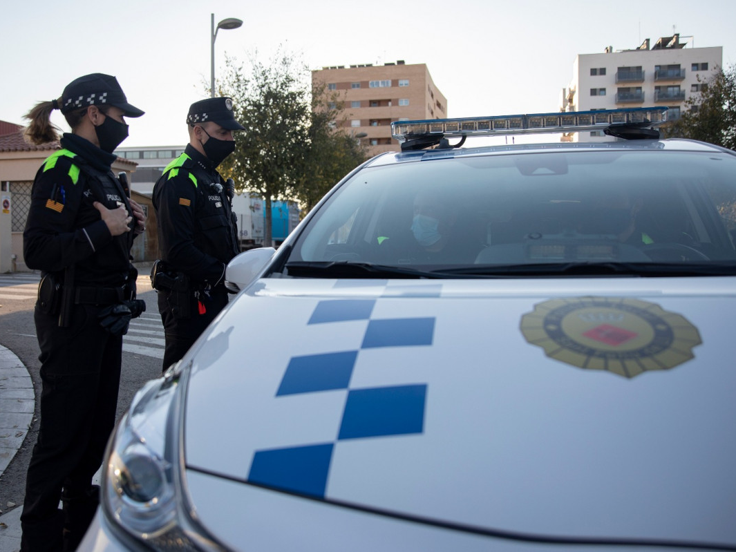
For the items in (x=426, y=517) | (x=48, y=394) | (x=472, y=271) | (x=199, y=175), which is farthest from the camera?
(x=199, y=175)

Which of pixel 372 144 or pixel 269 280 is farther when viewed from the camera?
pixel 372 144

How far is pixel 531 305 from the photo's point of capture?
148 cm

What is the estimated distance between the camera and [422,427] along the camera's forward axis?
1151 millimetres

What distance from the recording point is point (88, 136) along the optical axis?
2686 millimetres

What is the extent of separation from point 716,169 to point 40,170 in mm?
2491

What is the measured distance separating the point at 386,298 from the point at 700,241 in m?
1.20

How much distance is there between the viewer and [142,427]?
134 centimetres

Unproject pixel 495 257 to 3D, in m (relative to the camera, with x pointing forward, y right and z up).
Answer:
(1.95, 0.38, 0.06)

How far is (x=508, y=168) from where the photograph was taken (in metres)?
2.38

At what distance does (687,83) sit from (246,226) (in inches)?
2598

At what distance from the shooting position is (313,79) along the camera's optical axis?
2567 centimetres

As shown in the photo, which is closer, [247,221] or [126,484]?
[126,484]

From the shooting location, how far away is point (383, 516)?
1.03 metres

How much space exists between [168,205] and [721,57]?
89520mm

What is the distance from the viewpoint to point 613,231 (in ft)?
6.67

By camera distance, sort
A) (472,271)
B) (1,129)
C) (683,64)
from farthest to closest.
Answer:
(683,64)
(1,129)
(472,271)

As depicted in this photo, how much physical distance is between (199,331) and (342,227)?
4.05 feet

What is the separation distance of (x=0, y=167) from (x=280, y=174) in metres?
8.51

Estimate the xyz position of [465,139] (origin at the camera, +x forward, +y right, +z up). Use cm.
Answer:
(320, 48, 66)

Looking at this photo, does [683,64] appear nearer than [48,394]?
No

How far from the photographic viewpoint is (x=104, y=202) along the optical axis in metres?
2.61

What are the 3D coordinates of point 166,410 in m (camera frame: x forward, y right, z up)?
(1.37, -0.43, -0.29)
